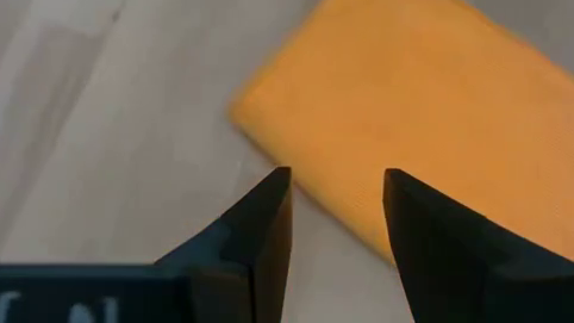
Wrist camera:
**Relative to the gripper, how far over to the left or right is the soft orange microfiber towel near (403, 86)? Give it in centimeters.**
right by 5.1 centimeters

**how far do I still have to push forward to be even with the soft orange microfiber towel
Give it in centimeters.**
around 11.8 centimeters

